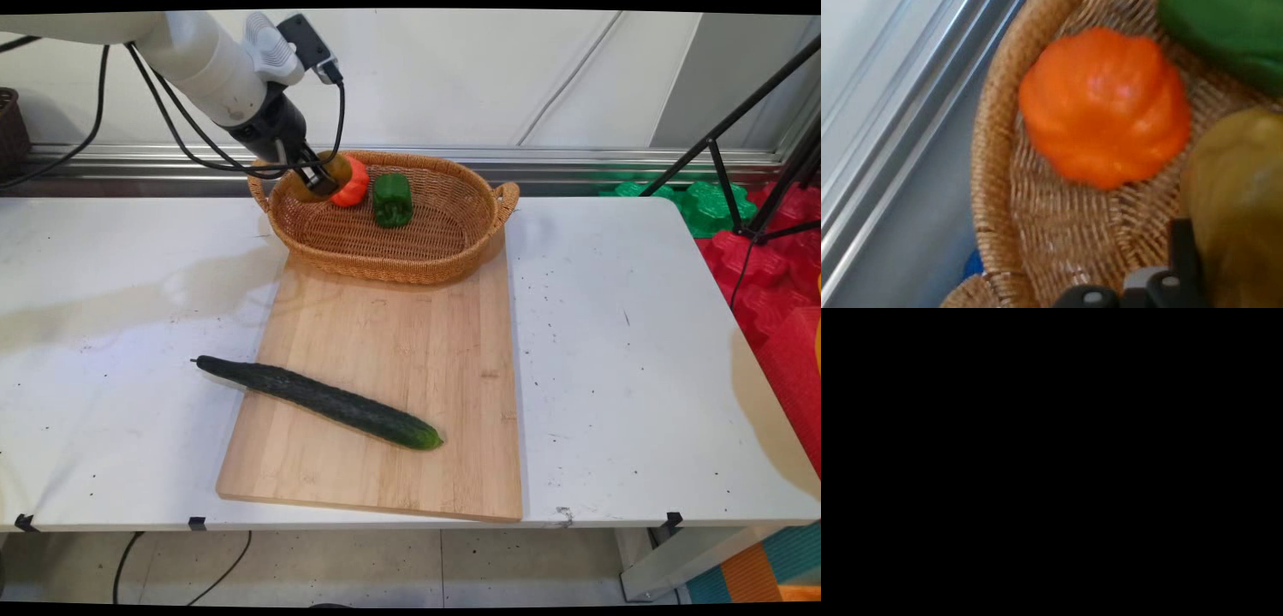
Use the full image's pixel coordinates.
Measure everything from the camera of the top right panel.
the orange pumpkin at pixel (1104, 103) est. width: 7.9 cm.
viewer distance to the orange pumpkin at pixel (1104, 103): 31.2 cm.
